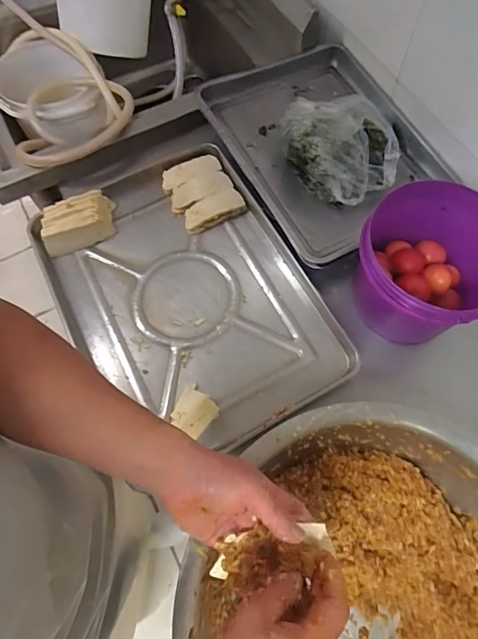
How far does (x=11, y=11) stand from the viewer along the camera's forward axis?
100.3cm

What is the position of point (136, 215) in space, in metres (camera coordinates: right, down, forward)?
(-0.202, -0.207, 0.848)

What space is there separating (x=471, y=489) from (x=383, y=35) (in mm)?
1217

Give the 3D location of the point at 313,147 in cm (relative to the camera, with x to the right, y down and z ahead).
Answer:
(13.4, -30.9, 74.3)

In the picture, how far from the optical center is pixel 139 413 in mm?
443

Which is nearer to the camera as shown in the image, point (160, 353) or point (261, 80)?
point (160, 353)

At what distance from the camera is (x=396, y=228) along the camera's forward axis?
0.720 metres

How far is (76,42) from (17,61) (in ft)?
0.502

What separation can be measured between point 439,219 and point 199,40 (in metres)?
0.877

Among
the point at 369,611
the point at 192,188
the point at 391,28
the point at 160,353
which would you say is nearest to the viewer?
the point at 369,611

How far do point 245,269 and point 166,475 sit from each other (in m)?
0.453

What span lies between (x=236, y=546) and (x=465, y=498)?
370mm

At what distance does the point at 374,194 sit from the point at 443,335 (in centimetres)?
30.4

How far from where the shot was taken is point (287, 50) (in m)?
0.898

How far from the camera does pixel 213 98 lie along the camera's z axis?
0.844m

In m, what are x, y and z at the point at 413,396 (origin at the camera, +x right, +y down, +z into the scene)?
(0.299, 0.131, 0.706)

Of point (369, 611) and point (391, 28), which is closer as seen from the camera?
point (369, 611)

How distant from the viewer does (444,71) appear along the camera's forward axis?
3.499 ft

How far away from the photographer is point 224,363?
0.742 meters

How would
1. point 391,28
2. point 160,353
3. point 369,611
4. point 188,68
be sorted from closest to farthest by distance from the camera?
point 369,611
point 160,353
point 391,28
point 188,68

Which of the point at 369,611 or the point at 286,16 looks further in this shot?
the point at 286,16

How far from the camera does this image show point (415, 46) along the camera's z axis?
106.2cm

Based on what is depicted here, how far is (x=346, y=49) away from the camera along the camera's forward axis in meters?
0.867
